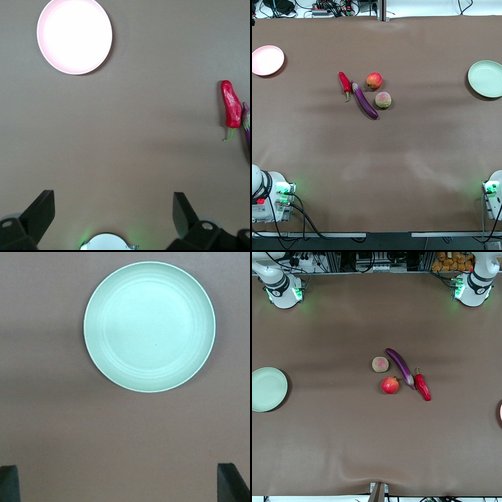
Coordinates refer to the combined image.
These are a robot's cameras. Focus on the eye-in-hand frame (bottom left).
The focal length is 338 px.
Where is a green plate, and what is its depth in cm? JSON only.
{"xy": [150, 327], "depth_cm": 58.9}
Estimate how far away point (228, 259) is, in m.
0.571
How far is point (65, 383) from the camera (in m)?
0.613
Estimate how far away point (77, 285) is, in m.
0.581
